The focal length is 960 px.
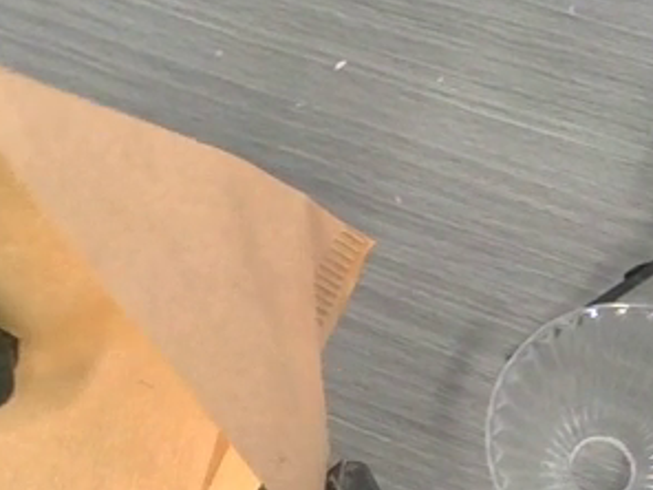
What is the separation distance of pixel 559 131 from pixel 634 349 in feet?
0.44

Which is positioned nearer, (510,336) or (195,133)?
(510,336)

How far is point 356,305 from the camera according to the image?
430mm

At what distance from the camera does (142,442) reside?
6.09 inches

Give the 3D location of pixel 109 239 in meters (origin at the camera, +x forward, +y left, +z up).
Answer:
(0.116, 0.026, 0.000)

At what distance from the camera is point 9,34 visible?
20.17 inches

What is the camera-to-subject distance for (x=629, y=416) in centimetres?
37.0

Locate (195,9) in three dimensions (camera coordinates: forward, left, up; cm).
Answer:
(49.9, 6.6, 11.6)

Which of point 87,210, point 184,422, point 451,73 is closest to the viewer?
point 87,210

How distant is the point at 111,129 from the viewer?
124 millimetres

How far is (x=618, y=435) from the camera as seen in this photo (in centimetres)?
37.7

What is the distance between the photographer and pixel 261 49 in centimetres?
48.5

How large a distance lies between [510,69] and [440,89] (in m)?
0.03

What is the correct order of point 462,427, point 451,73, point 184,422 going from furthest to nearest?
point 451,73 → point 462,427 → point 184,422

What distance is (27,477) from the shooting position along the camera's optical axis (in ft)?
0.51

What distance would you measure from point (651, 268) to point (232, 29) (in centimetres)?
23.9

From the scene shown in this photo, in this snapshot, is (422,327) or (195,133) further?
(195,133)

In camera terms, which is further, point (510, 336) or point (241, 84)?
point (241, 84)

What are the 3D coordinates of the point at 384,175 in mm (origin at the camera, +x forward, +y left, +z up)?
(451, -27, 31)

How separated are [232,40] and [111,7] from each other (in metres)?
0.07

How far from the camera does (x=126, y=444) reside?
0.508 feet

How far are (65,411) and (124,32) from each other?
1.235ft
